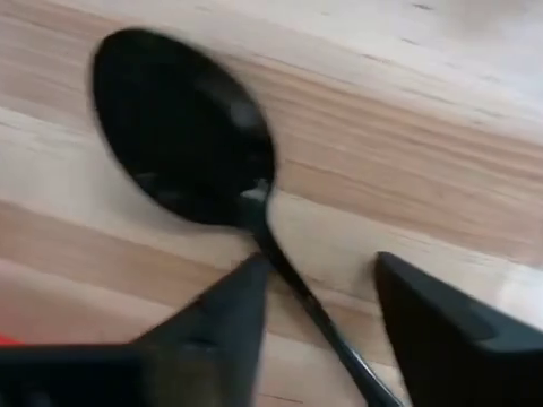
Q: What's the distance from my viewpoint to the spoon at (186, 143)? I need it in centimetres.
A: 10.0cm
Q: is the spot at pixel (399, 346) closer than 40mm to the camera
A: no
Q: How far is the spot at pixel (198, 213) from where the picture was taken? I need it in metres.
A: 0.104m
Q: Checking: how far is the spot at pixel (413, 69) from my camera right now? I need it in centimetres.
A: 9.9cm
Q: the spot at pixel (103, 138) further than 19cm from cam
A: no
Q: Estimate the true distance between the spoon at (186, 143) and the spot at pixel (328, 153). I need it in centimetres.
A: 3.9cm
